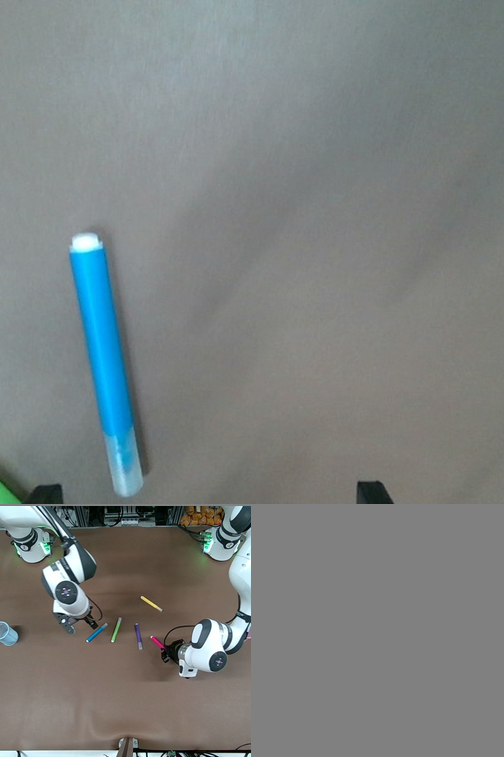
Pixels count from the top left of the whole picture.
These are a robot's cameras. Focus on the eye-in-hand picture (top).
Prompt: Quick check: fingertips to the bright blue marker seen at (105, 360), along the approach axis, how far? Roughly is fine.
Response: 7cm

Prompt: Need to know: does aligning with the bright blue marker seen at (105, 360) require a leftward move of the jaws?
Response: Yes

